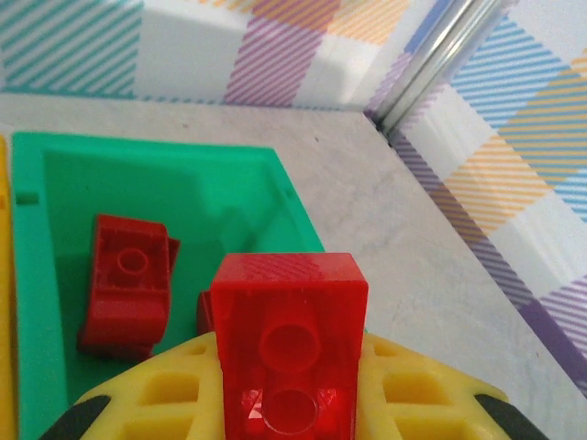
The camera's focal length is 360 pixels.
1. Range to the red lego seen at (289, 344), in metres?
The depth is 0.071 metres.
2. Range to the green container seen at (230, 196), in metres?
The depth is 0.208 metres.
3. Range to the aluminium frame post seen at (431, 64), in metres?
The depth is 0.440 metres.
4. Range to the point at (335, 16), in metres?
The depth is 0.345 metres.
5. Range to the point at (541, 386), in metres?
The depth is 0.296 metres.
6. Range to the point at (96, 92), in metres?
The depth is 0.296 metres.
